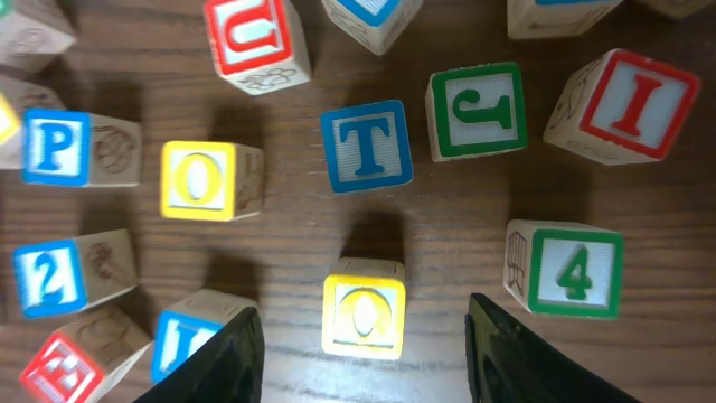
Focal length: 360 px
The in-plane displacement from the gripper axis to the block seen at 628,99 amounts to 9.1 centimeters to the right and 5.2 centimeters up.
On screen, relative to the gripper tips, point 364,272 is higher.
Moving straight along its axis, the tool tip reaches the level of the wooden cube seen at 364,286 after 3.6 centimeters.
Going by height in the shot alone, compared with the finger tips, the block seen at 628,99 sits higher.
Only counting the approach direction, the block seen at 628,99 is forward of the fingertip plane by 5.2 centimeters.
